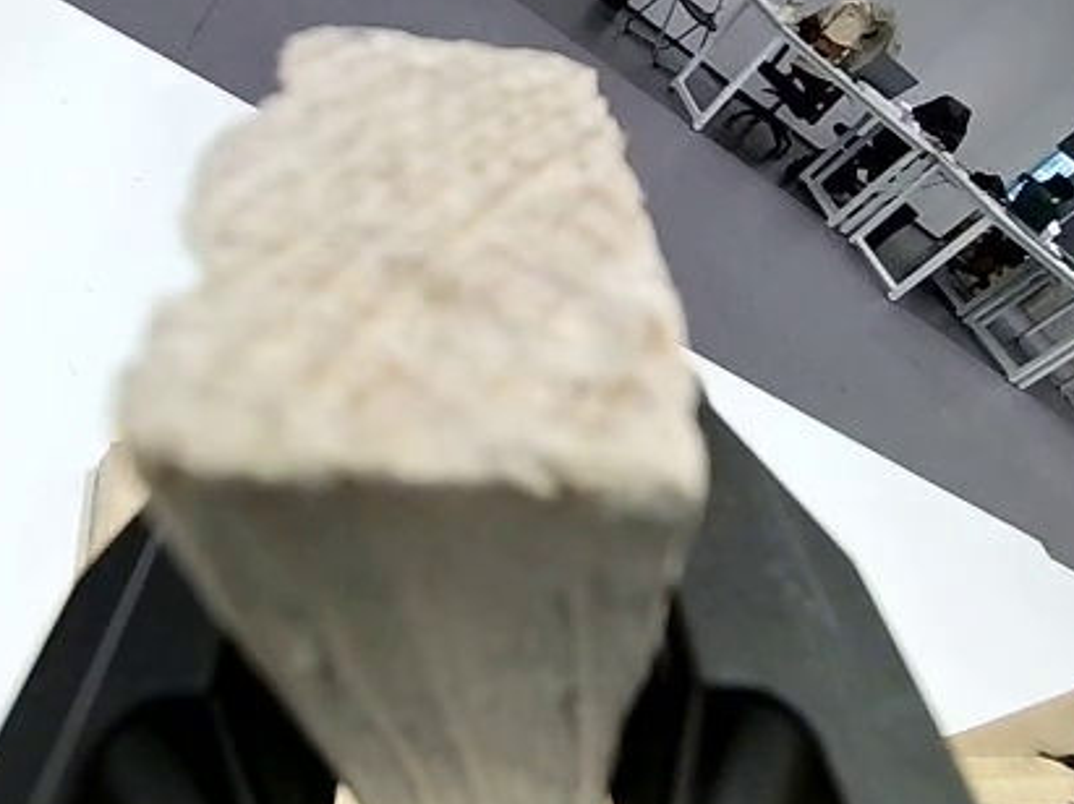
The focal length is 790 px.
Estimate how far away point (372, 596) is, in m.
0.05
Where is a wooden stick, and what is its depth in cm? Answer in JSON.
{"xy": [408, 421], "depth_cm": 4.5}
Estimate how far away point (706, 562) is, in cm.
5.6
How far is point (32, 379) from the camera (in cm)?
25.5
